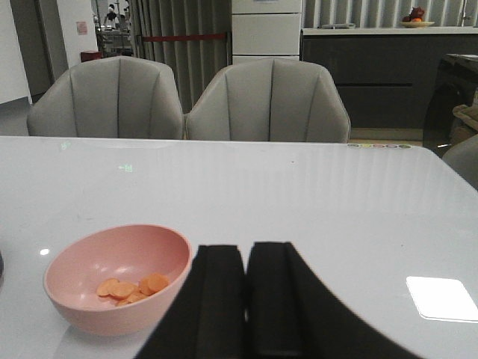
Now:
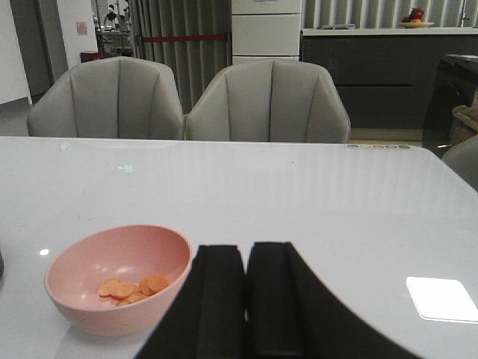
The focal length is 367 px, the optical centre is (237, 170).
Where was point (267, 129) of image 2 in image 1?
[267, 128]
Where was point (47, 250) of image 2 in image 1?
[47, 250]
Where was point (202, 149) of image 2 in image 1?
[202, 148]
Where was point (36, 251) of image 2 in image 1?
[36, 251]
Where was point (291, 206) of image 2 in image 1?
[291, 205]
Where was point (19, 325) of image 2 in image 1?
[18, 325]
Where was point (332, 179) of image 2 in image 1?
[332, 179]
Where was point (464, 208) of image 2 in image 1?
[464, 207]
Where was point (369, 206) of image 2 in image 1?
[369, 206]
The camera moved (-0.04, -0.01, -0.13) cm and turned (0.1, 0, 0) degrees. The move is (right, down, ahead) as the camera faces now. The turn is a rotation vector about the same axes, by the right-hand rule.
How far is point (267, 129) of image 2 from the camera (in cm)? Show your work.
In image 1: (267, 128)
Lens distortion: small
Corrected for the turn = (267, 128) rotated by (-0.1, 0, 0) degrees = (267, 129)
Shift in x = 267 − 267 = 0 px, too small to triangulate
Depth ≈ 118.3 cm
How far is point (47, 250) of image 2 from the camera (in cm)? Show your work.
In image 1: (47, 250)
Lens distortion: small
Corrected for the turn = (47, 250) rotated by (-0.1, 0, 0) degrees = (47, 251)
Shift in y = 251 − 250 = 1 px, too small to triangulate
Depth ≈ 47.7 cm
